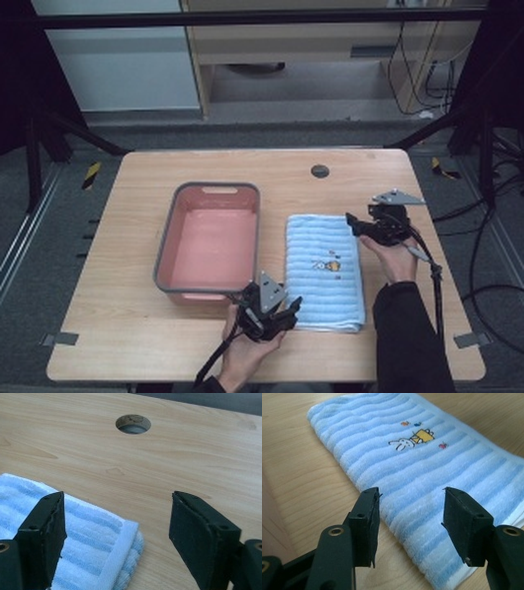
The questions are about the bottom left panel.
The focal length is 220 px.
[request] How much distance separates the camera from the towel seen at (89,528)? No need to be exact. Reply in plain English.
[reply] The towel seen at (89,528) sits about 17 cm away.
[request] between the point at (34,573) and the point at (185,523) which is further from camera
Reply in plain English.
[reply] The point at (185,523), it's more distant.
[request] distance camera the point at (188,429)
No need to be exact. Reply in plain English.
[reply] Roughly 30 cm.
